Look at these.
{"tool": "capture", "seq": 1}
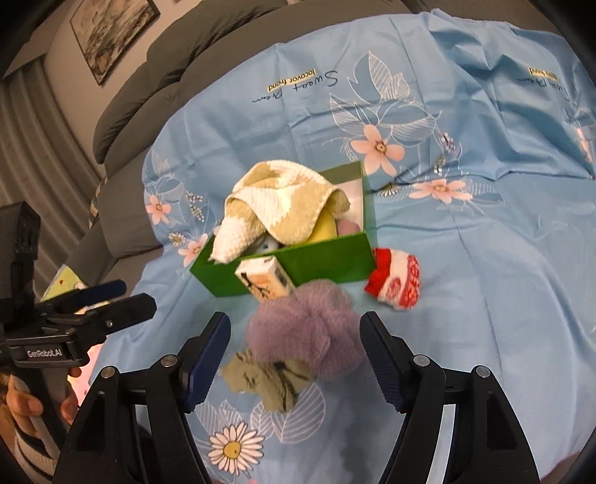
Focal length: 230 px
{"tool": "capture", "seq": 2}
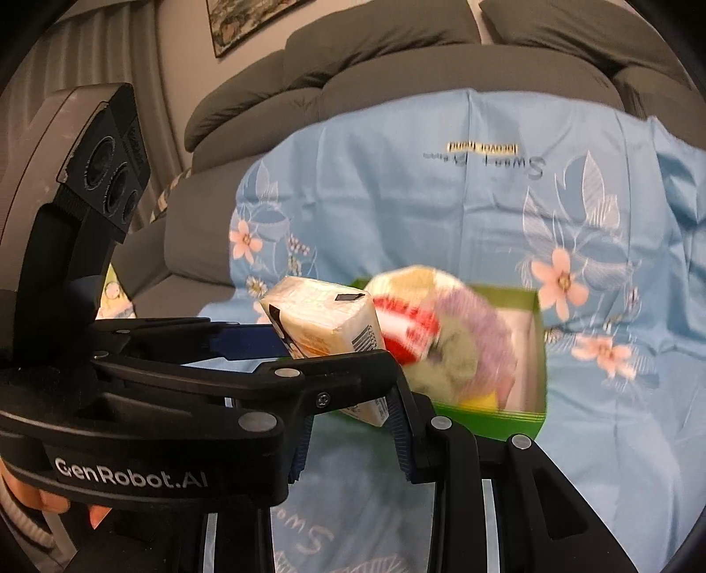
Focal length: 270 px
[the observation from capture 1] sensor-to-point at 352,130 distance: 0.34 m.
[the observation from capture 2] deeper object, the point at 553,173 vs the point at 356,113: The point at 356,113.
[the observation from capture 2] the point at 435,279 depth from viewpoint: 0.29 m.
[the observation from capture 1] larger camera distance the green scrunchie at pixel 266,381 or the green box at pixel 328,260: The green box.
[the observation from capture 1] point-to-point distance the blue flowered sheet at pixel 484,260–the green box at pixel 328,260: 0.19 m.
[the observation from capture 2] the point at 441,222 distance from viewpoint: 0.35 m.
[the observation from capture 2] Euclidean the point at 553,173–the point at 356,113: 0.34 m.
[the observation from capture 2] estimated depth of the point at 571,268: 0.26 m.
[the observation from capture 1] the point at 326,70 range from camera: 0.30 m.
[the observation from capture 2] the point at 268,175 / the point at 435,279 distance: 0.43 m.
